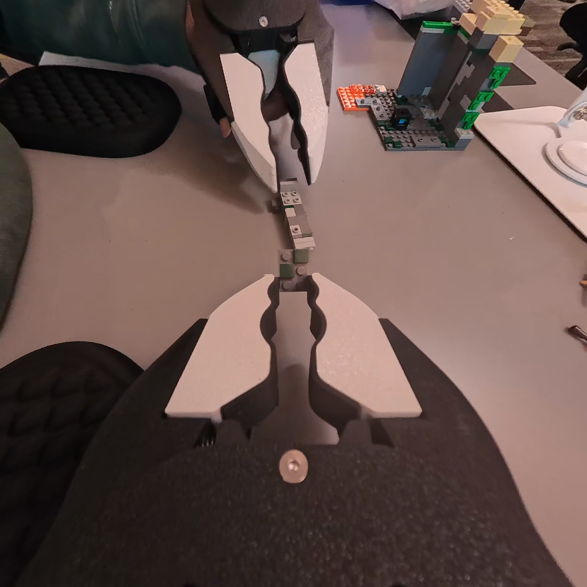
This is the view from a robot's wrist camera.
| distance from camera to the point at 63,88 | 10.2 inches |
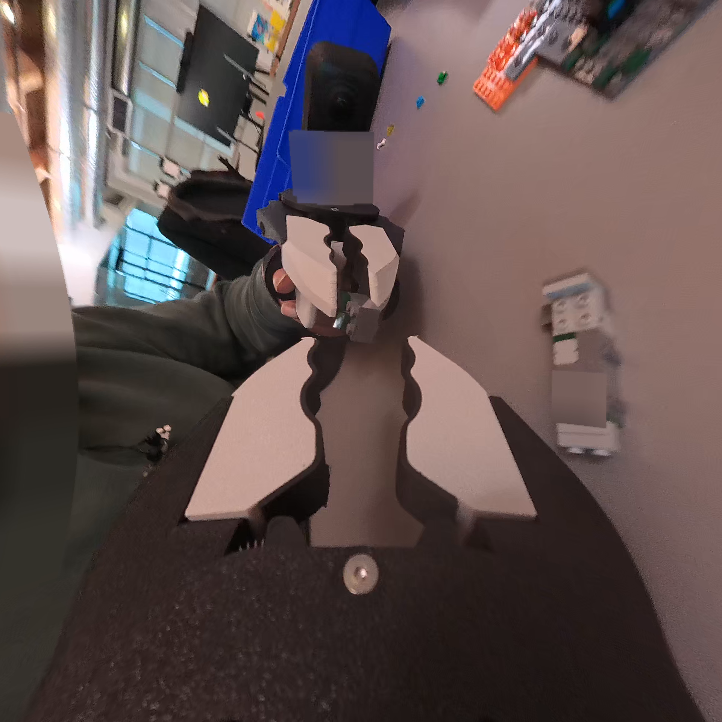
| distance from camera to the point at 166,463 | 2.8 inches |
